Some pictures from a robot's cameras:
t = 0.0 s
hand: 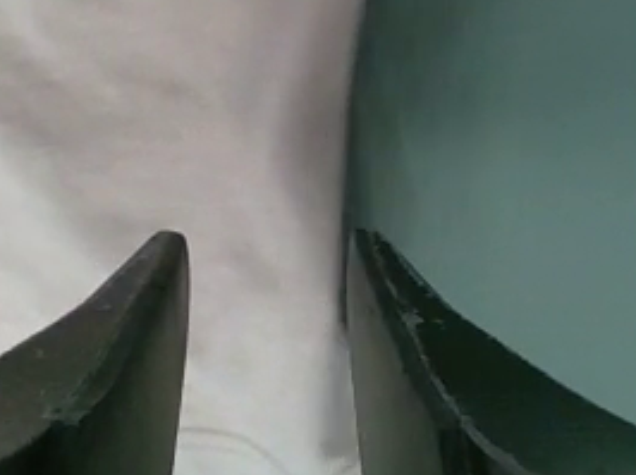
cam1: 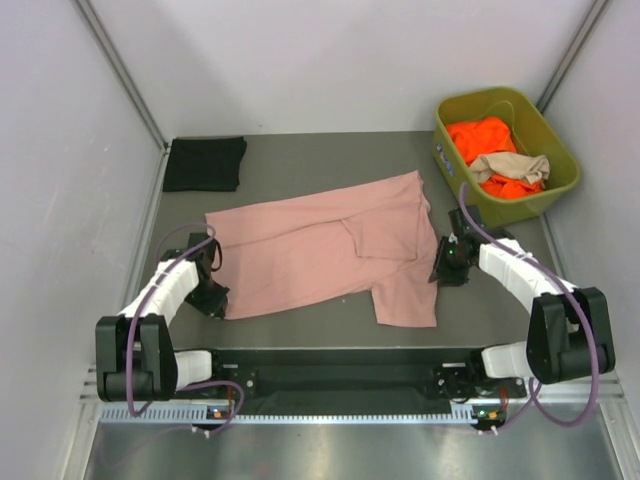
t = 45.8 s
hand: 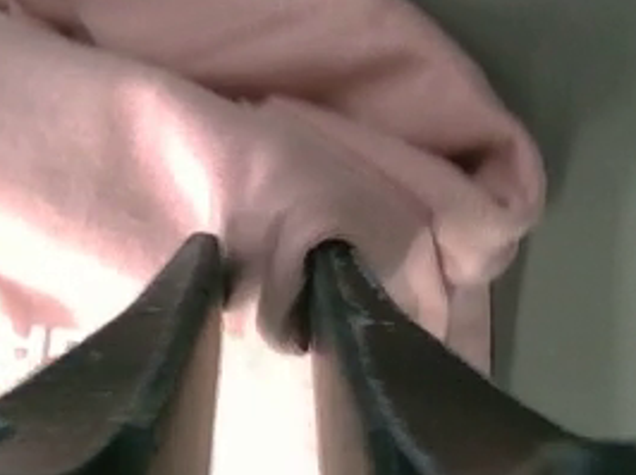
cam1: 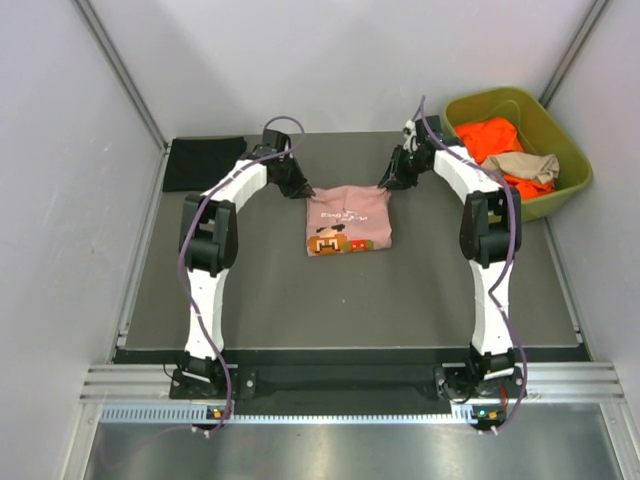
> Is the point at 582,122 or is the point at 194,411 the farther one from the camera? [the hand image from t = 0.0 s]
the point at 194,411
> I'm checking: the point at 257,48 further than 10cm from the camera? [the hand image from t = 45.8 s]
yes
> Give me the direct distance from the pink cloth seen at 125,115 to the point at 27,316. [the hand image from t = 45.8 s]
about 9.4cm
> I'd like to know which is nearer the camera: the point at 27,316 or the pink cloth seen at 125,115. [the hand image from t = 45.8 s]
the pink cloth seen at 125,115
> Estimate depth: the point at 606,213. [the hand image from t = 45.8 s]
about 18.0cm
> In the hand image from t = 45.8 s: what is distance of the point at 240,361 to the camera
about 21.2cm
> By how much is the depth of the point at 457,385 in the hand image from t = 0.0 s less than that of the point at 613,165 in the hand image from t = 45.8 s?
8.5cm
